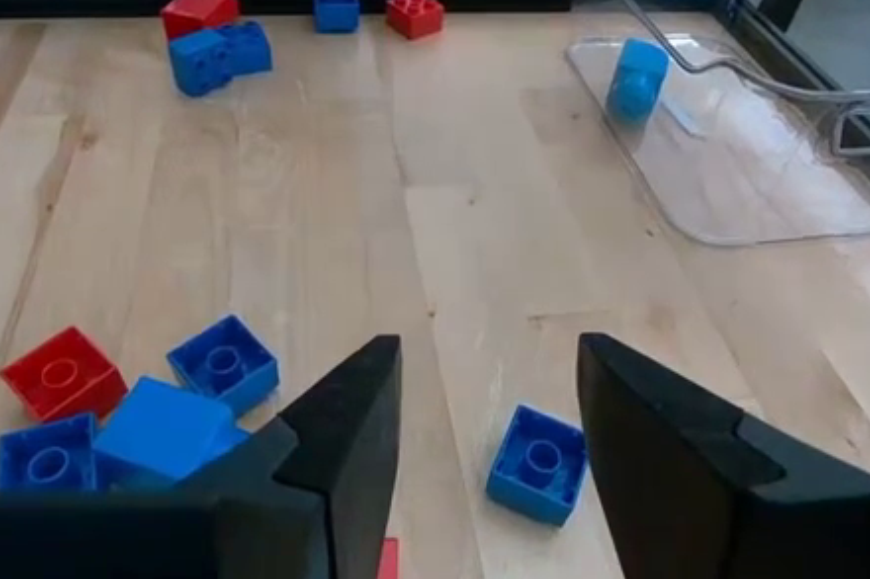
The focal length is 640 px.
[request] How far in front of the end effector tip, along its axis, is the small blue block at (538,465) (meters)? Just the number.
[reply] 0.106
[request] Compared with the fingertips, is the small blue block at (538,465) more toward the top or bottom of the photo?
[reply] bottom
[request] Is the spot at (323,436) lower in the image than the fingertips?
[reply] yes
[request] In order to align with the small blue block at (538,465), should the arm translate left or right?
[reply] right
